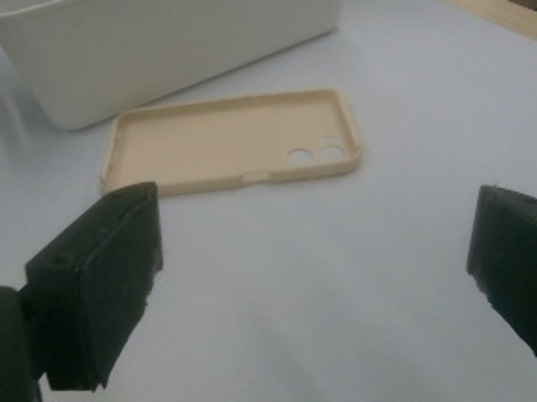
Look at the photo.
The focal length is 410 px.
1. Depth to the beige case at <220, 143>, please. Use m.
0.284 m
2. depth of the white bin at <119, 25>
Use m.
0.265 m
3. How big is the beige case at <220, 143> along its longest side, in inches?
6.7 in
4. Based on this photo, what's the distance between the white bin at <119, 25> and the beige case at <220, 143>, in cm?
10.1 cm
